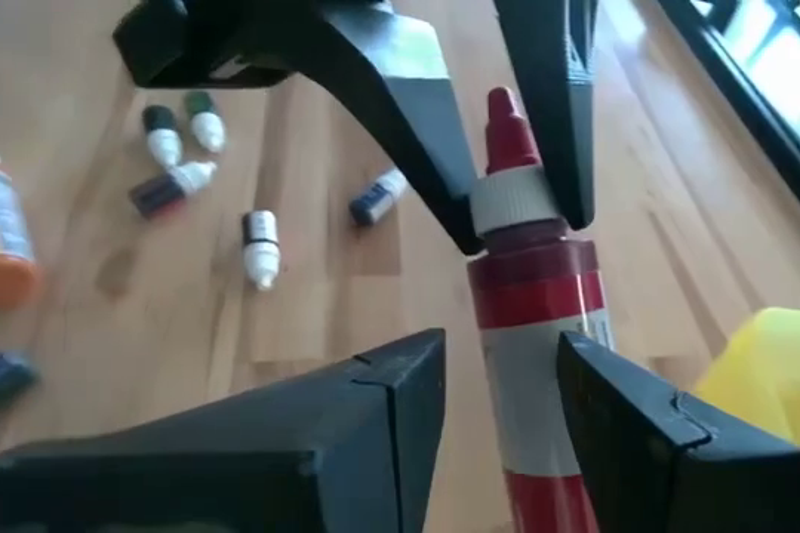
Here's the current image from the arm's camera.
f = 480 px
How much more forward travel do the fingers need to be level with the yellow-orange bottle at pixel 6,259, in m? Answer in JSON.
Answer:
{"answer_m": 0.113}
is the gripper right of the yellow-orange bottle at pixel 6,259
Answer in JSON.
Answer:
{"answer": true}
